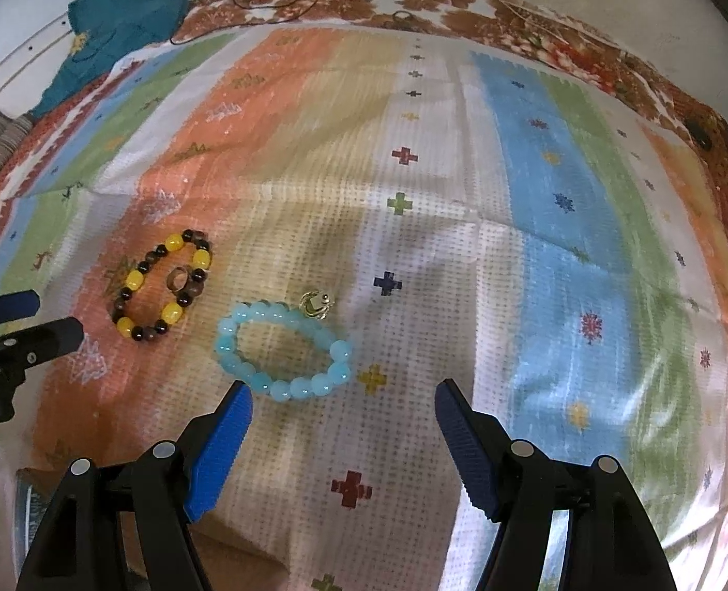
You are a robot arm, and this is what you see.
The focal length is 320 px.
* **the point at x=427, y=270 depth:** 18.8 centimeters
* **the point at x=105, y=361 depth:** 15.5 centimeters
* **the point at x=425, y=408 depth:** 15.2 centimeters
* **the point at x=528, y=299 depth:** 17.8 centimeters
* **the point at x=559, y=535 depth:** 11.8 centimeters
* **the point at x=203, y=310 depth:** 17.8 centimeters
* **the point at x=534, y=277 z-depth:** 18.3 centimeters
